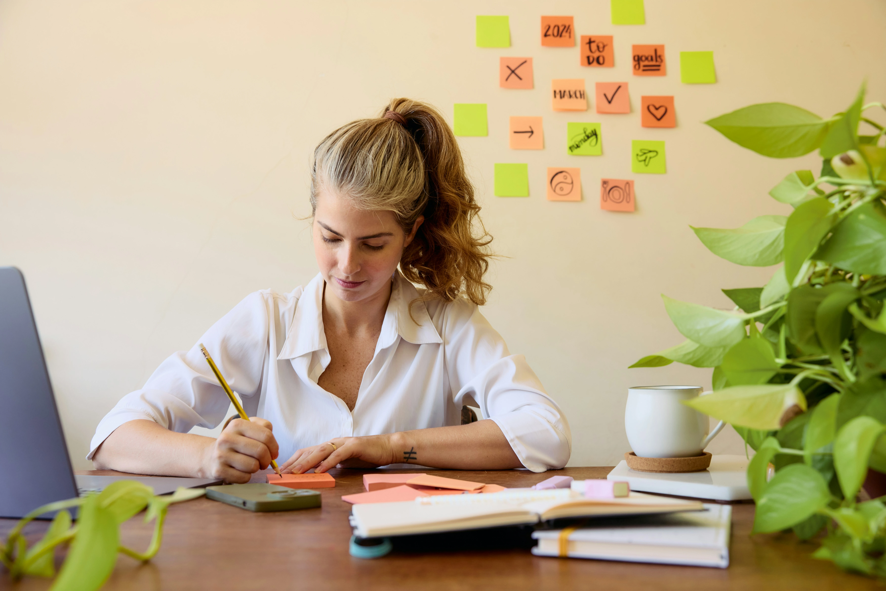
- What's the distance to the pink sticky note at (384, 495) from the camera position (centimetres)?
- 85.5 centimetres.
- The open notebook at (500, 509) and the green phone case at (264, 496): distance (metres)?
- 0.277 metres.
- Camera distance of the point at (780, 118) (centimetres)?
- 67.0 centimetres.
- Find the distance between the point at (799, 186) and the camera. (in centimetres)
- 75.3 centimetres.
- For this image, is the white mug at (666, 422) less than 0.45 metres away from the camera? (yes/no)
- No.
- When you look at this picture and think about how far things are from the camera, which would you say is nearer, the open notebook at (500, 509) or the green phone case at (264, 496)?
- The open notebook.
